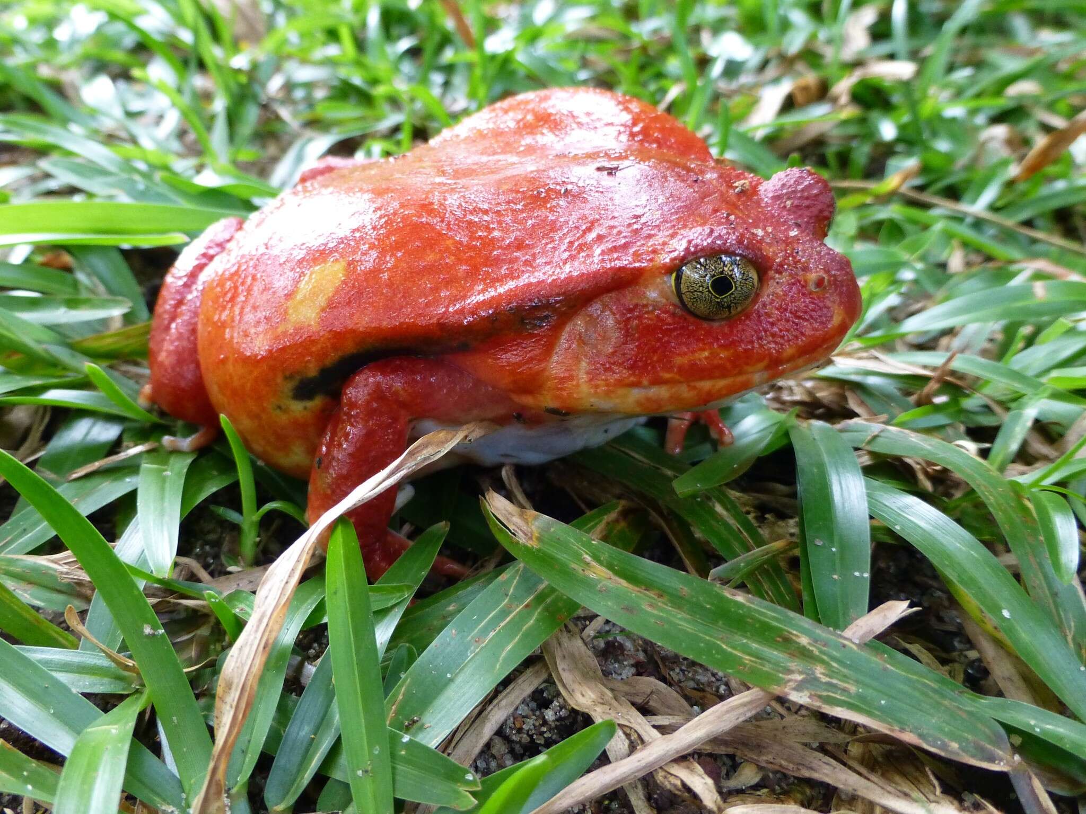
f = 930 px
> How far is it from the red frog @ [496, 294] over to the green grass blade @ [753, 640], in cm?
It's about 5.1 cm.
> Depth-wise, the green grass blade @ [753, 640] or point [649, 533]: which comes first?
Should be the green grass blade @ [753, 640].
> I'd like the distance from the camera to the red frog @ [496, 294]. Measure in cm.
The camera is 11.4 cm from the red frog @ [496, 294].
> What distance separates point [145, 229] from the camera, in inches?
The camera is 6.2 in from point [145, 229].
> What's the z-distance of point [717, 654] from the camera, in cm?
About 10.5 cm.
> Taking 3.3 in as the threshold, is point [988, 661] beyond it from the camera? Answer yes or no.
Yes.
